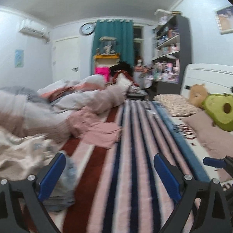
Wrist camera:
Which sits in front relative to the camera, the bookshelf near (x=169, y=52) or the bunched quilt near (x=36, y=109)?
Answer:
The bunched quilt is closer.
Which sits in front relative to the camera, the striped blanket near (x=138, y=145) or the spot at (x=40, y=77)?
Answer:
The striped blanket near (x=138, y=145) is closer.
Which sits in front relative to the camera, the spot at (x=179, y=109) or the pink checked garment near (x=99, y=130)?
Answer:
The pink checked garment near (x=99, y=130) is closer.
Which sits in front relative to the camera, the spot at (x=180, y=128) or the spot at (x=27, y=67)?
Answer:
The spot at (x=180, y=128) is closer.
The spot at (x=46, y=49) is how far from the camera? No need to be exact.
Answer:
That's 8 feet.
